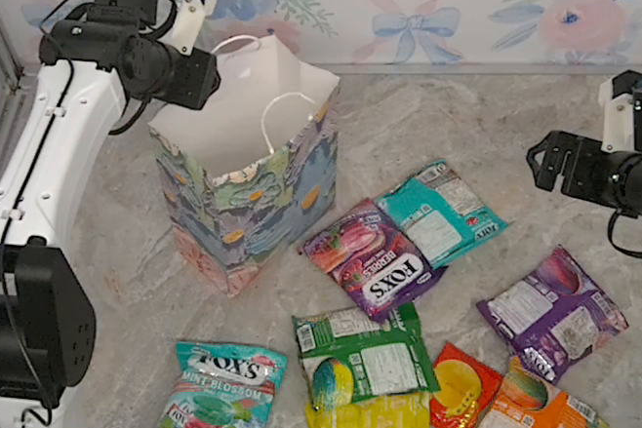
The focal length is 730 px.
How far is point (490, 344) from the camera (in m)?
0.925
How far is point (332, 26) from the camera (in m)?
1.210
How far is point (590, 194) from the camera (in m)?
0.778
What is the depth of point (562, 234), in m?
1.035
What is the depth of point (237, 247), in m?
0.874
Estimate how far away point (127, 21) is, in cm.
68.8
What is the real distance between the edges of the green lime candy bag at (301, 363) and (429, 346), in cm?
16.3
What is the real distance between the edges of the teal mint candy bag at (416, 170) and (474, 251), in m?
0.151
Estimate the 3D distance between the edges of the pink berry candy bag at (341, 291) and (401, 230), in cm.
12.5
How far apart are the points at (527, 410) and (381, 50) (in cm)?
63.5
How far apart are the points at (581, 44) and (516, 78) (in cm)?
13.0
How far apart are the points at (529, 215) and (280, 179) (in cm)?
41.7
